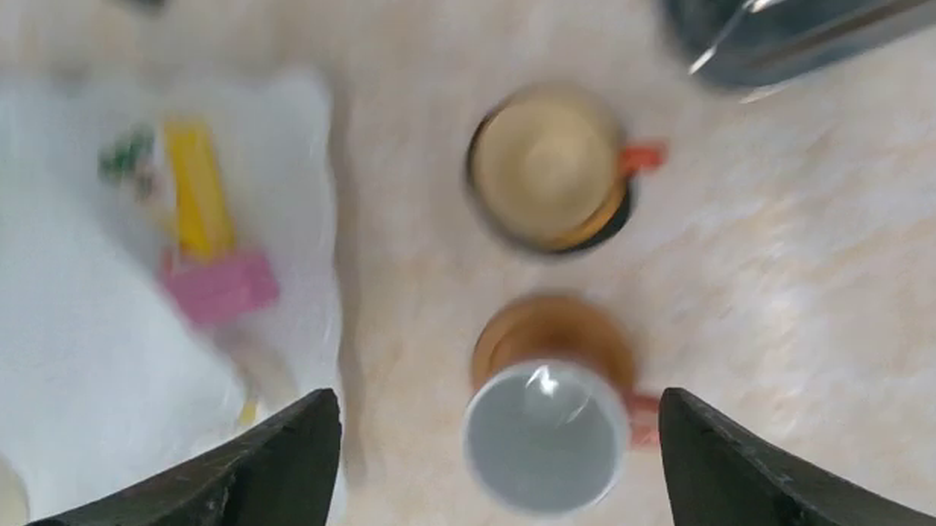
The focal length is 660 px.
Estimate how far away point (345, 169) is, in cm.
35.9
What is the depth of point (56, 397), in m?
0.251
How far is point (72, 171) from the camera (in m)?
0.340
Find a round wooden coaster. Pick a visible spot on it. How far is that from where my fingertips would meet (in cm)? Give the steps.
Where the fingertips would meet: at (499, 399), depth ≈ 14.9 cm
Round wooden coaster: at (550, 326), depth ≈ 35.2 cm
Ahead = object depth − fingertip depth = 35.2 − 14.9 = 20.3 cm
Right of the fingertips ≈ 2.2 cm
Down from the fingertips ≈ -1.1 cm
Total distance = √(ahead² + right² + down²) = √(20.3² + 2.2² + (-1.1)²) = 20.4 cm
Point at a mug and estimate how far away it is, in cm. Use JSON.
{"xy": [555, 163], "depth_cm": 28.6}
